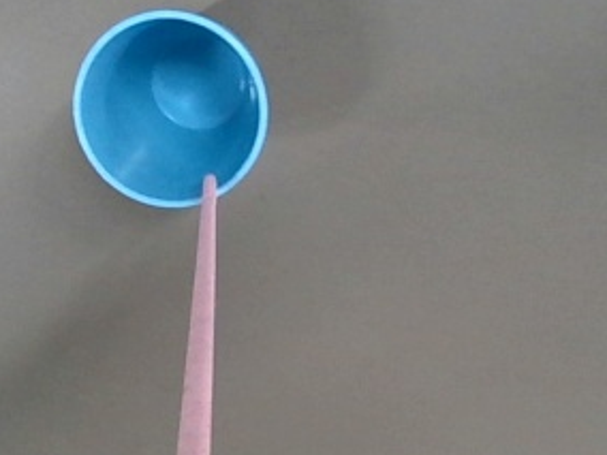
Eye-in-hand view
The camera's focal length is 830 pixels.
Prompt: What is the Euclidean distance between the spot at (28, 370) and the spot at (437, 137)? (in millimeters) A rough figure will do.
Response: approx. 269 millimetres

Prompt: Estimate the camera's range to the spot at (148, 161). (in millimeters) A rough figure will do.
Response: approx. 382 millimetres

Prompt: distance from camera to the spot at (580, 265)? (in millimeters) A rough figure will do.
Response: approx. 462 millimetres

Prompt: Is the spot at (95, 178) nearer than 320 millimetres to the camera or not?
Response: nope

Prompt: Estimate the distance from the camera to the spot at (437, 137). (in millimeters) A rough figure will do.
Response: approx. 440 millimetres

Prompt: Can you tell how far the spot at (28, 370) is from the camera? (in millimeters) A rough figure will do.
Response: approx. 478 millimetres

